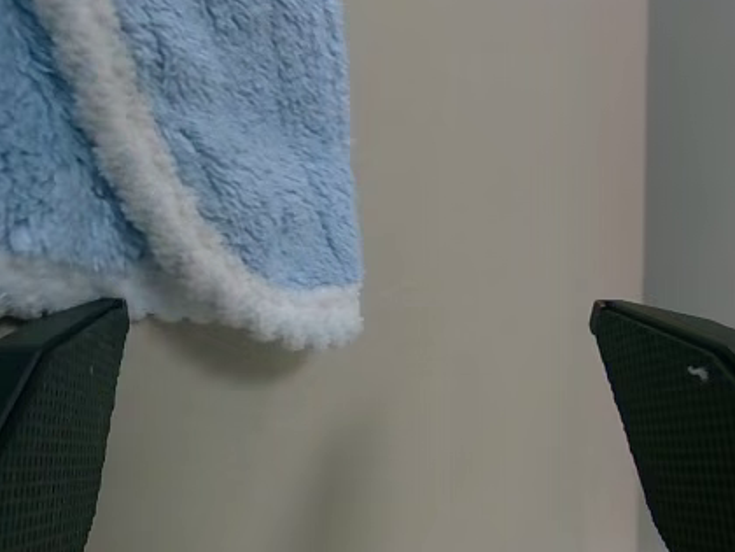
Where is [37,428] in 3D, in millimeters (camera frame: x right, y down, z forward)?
(-33, 15, 66)

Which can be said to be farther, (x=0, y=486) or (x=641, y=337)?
(x=641, y=337)

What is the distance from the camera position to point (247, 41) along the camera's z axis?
11.8 cm

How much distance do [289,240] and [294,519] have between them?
61 millimetres

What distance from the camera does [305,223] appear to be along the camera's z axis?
13.2 cm

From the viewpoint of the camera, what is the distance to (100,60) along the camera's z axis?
8.9cm

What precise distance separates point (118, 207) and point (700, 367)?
7.7 cm

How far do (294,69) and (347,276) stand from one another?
0.141 ft

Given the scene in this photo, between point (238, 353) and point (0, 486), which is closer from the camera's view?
point (0, 486)

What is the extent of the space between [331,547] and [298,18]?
0.114m

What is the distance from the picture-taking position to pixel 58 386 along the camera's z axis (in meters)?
0.071

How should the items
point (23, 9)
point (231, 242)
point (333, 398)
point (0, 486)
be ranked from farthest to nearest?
point (333, 398) > point (231, 242) > point (23, 9) > point (0, 486)

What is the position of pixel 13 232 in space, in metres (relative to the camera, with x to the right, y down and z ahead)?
(-0.045, -0.005, 0.082)

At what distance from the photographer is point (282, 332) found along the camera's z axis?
0.410 feet

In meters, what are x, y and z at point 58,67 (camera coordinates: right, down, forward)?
(-0.041, -0.028, 0.086)

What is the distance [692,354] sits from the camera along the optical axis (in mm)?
82

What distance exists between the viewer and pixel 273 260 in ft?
0.407

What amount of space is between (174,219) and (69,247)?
0.018m

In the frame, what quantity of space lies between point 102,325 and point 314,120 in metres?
0.069

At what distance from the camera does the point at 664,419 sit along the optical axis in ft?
0.286

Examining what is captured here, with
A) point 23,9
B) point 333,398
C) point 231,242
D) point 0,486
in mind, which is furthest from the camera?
point 333,398

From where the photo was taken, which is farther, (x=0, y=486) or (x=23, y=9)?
(x=23, y=9)

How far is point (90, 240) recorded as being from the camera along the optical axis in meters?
0.094
